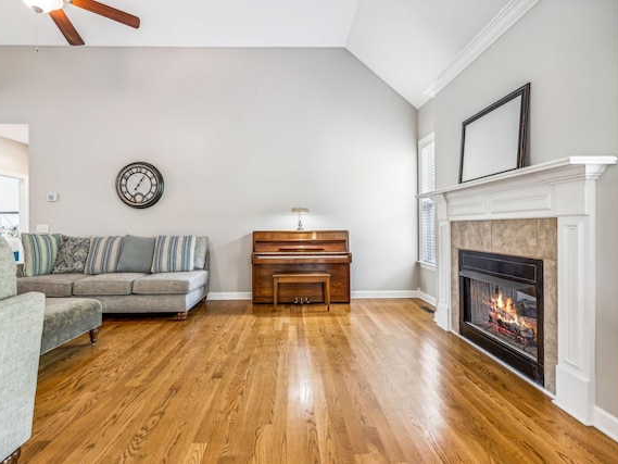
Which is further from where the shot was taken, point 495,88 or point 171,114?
point 171,114

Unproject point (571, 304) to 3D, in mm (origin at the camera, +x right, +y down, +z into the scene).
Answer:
(1408, 390, 1783)

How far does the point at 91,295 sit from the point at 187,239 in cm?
119

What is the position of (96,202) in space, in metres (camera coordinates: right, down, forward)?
(-2.92, -0.40, 4.34)

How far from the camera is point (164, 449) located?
4.61 feet

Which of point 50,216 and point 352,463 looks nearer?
point 352,463

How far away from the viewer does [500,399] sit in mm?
1868

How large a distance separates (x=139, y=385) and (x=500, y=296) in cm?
263

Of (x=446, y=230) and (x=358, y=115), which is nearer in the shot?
(x=446, y=230)

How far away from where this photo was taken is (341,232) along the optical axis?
13.6ft

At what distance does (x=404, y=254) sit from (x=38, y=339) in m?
4.06

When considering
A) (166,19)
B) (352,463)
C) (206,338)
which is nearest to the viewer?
(352,463)

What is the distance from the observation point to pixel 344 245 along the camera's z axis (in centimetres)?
415

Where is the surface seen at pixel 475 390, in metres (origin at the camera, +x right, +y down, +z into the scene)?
(0.99, 0.95, 1.97)

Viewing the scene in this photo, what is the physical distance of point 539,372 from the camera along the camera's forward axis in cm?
202

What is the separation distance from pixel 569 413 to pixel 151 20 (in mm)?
5197

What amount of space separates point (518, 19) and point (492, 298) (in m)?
2.00

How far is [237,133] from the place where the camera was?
443 cm

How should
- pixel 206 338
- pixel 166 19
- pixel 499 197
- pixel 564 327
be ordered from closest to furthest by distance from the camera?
1. pixel 564 327
2. pixel 499 197
3. pixel 206 338
4. pixel 166 19

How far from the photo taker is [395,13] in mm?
3280

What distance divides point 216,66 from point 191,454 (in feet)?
14.7

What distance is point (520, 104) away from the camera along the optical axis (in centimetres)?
219

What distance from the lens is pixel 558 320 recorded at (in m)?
1.87
